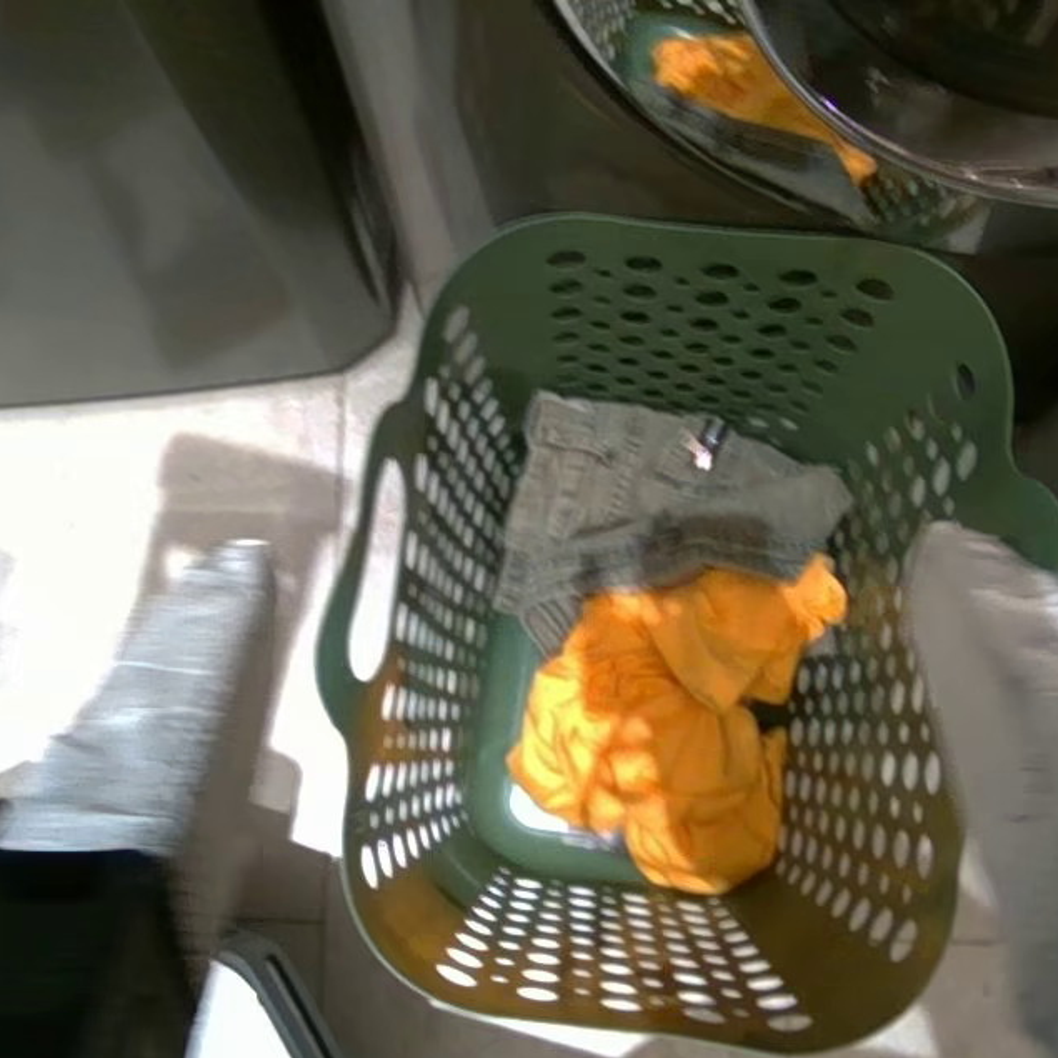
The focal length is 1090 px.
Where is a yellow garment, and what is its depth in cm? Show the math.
Pixel: (647, 760)
Edge pixels: (629, 848), (711, 570)
Size in pixels = sqrt((711 - 629)**2 + (848 - 570)**2) = 290 px
Physical size ~ 20.2 cm
Distance = focal length * physical size / size in pixels = 1090 * 20.2 / 290 = 75.9 cm
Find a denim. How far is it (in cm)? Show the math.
Pixel: (632, 519)
Edge pixels: (509, 516), (804, 566)
Size in pixels = sqrt((804 - 509)**2 + (566 - 516)**2) = 299 px
Physical size ~ 19.3 cm
Distance = focal length * physical size / size in pixels = 1090 * 19.3 / 299 = 70.4 cm
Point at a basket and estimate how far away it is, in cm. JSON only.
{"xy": [810, 335], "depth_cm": 62.5}
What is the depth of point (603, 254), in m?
0.57
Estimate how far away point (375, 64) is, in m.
0.46
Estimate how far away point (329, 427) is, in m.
0.86
